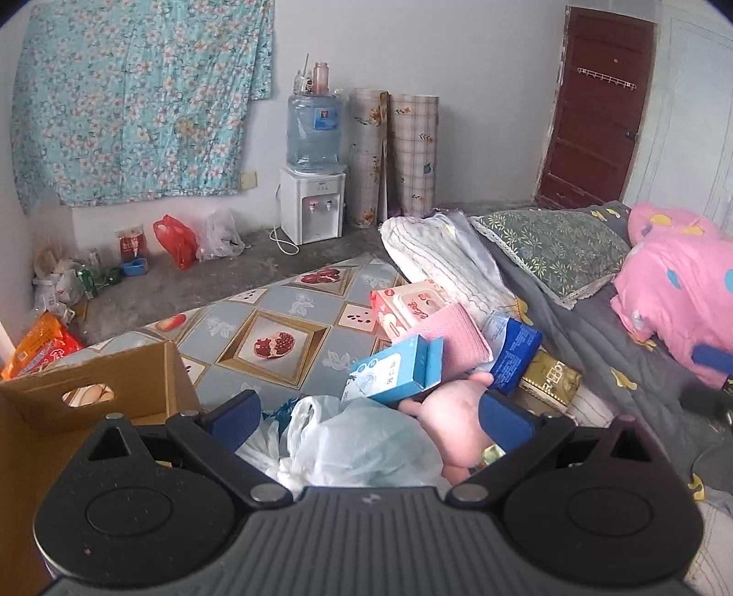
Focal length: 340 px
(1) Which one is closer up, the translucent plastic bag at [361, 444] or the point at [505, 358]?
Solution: I'd say the translucent plastic bag at [361, 444].
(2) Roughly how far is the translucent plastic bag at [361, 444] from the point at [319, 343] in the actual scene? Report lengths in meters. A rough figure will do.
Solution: Around 0.26 m.
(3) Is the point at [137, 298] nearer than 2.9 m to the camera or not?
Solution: Yes.
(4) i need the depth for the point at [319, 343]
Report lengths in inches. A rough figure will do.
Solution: It's about 20 in away.
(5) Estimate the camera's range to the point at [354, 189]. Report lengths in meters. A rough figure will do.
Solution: Estimated at 1.73 m.
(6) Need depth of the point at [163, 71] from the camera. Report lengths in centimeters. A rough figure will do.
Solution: The depth is 105 cm.
